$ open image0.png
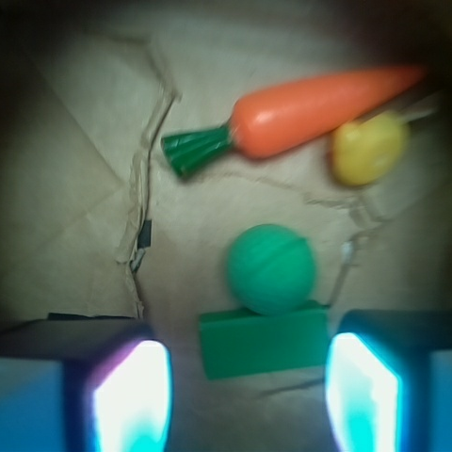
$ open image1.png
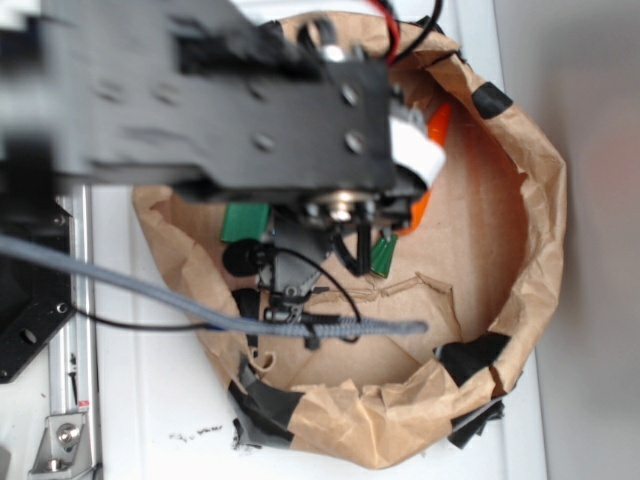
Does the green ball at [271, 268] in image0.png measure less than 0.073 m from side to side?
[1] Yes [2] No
[1]
